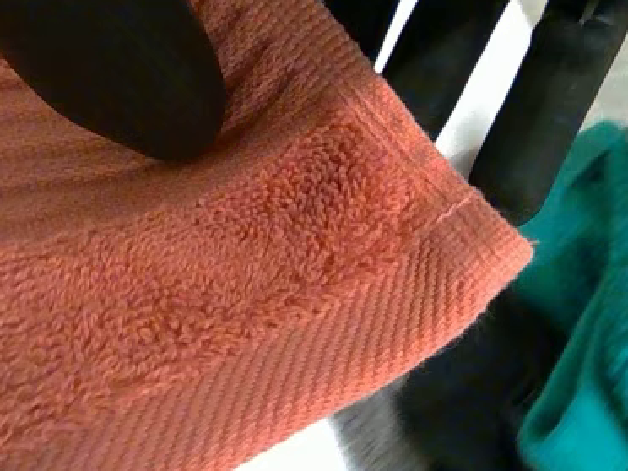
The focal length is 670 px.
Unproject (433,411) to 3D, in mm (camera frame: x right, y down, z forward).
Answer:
(39, 58, 225)

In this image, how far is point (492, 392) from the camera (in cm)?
21.5

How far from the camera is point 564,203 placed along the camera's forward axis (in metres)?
0.246

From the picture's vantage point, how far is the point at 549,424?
0.561 ft

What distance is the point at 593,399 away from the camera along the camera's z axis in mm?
167

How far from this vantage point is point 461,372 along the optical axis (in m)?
0.222

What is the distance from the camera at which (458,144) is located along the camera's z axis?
0.375m

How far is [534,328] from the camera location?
22.6cm

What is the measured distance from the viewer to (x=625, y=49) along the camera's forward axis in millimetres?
556

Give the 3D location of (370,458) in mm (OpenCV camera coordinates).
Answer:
(19, 75, 228)

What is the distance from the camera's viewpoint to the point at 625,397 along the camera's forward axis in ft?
0.537
